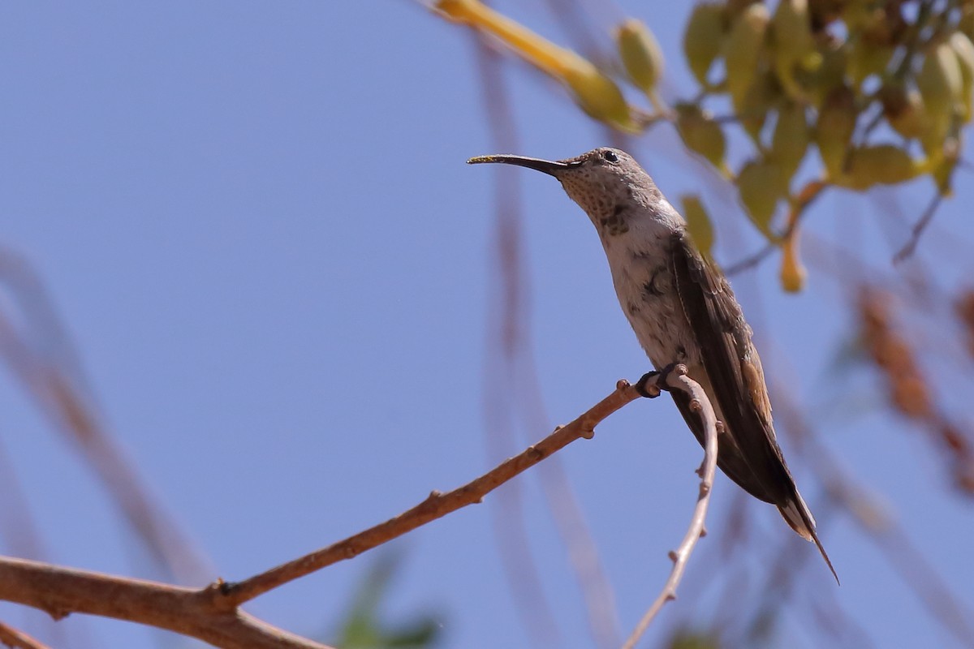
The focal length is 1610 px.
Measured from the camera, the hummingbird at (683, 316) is 31.0 cm away.
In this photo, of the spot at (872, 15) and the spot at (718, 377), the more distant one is the spot at (718, 377).
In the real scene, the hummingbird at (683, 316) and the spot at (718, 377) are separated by 1.4 cm, point to point.
